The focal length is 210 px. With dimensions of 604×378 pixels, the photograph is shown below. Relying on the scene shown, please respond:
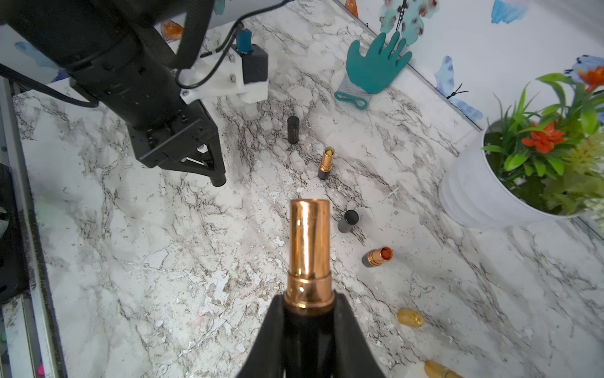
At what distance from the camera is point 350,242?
31.3 cm

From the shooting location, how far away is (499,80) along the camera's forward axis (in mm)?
384

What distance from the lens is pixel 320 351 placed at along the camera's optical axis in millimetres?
76

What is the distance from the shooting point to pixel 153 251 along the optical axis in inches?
11.44

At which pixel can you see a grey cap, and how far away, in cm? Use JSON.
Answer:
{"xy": [349, 220], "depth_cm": 27.7}

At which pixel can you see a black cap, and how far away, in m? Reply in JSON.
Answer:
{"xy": [293, 129], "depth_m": 0.341}

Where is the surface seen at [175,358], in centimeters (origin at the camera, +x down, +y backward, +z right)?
(18.6, -24.7, -15.0)

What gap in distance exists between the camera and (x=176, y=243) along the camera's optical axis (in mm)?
296

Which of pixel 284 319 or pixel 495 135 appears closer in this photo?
pixel 284 319

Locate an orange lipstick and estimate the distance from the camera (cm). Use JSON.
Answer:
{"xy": [377, 257], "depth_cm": 25.3}

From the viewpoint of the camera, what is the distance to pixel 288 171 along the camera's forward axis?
0.35 metres

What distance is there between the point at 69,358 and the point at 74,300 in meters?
0.06

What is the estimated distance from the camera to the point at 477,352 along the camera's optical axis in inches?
10.58

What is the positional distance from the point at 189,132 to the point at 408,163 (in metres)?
0.34

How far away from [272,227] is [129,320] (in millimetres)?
200

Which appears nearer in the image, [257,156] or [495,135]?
[495,135]

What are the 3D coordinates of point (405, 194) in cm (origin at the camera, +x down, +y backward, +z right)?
(1.1, -34.9, 16.9)

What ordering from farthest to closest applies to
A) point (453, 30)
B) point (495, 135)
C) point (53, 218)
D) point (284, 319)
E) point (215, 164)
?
point (453, 30), point (53, 218), point (495, 135), point (215, 164), point (284, 319)

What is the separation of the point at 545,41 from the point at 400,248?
365 millimetres

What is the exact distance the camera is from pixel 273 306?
86mm

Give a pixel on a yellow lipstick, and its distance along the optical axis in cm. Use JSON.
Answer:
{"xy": [327, 163], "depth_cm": 30.5}
